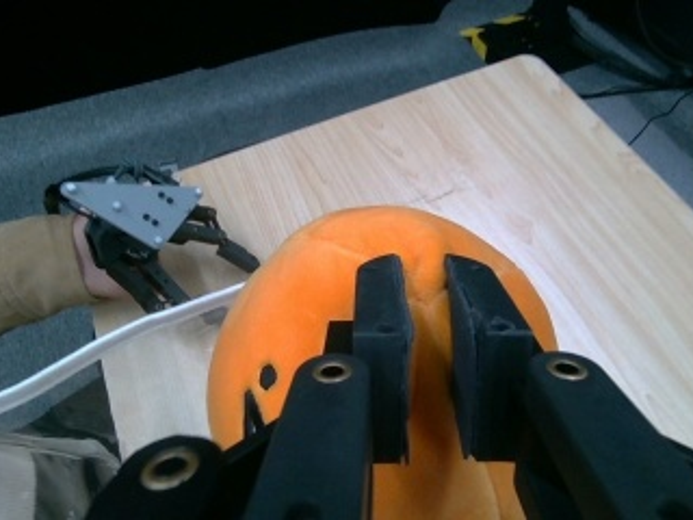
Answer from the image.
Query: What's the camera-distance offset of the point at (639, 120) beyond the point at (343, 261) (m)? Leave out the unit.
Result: 1.266
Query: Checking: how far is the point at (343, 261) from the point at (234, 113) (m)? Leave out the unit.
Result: 1.467
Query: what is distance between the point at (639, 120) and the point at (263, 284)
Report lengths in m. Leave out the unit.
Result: 1.622
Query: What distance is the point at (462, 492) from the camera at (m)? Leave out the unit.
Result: 0.092
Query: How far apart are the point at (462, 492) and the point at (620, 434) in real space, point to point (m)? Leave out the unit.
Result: 0.046
